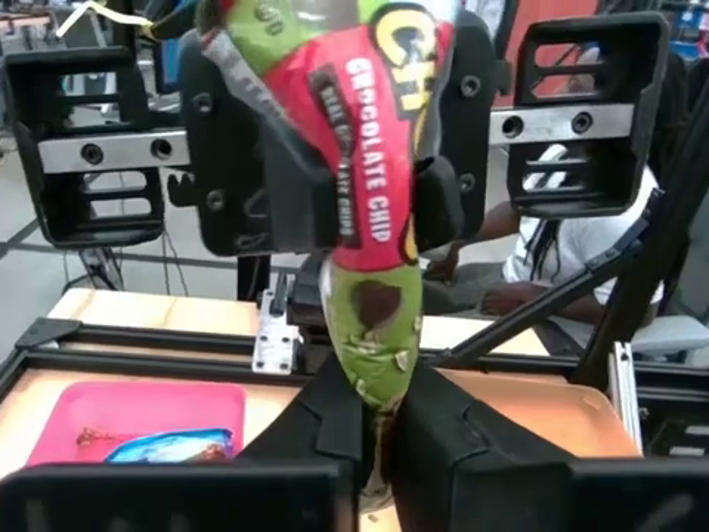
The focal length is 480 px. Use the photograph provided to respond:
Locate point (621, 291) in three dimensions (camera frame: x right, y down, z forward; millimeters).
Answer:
(312, 31, 584)

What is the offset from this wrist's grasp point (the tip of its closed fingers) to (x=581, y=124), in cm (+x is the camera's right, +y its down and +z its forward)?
(6.6, -6.2, 3.8)

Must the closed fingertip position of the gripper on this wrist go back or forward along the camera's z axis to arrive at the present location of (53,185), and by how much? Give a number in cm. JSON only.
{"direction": "forward", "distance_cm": 2.9}

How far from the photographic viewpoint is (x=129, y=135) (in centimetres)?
13.8

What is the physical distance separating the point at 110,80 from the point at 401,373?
12.5cm

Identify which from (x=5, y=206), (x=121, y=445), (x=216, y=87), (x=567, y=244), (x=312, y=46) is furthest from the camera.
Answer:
(x=5, y=206)

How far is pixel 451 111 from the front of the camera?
0.13 metres

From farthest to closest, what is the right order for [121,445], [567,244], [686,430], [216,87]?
[567,244] → [686,430] → [121,445] → [216,87]

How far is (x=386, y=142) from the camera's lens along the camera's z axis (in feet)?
0.21

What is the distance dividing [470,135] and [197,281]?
7.520 feet

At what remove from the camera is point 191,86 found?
11.5cm

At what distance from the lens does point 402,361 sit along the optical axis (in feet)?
0.26

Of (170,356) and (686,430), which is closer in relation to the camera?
(170,356)

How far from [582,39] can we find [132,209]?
0.15 m

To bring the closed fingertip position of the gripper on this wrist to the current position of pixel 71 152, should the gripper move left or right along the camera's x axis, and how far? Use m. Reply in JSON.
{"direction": "left", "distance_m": 0.084}

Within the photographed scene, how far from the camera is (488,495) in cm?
5.0

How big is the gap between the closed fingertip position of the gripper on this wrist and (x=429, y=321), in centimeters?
64.4

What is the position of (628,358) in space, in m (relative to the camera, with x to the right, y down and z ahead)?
(0.336, 0.114, 0.611)

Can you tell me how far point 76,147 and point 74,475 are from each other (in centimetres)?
12.6

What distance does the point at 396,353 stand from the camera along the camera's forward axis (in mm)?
77

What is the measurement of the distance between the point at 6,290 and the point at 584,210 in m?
2.56

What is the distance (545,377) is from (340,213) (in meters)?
0.62

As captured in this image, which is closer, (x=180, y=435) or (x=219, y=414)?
(x=180, y=435)

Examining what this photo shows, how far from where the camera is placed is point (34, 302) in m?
2.04

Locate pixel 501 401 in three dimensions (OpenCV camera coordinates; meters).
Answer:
(0.173, 0.161, 0.580)

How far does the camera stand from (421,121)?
0.07 m

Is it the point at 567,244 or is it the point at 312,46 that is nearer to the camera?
the point at 312,46
